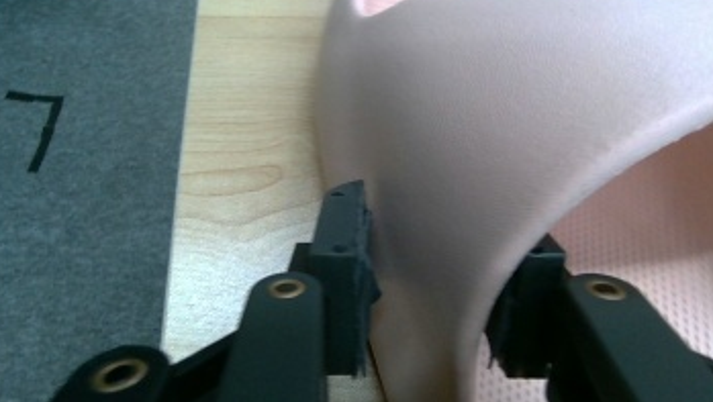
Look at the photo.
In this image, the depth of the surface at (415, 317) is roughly 87 mm.
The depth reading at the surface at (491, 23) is 89 mm.
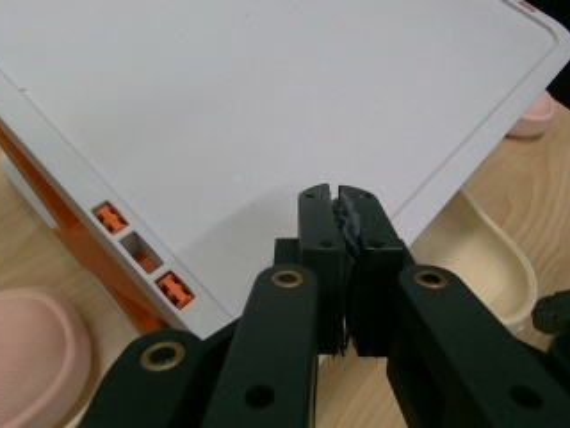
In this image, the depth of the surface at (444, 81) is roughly 161 mm.
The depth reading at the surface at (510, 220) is 354 mm.
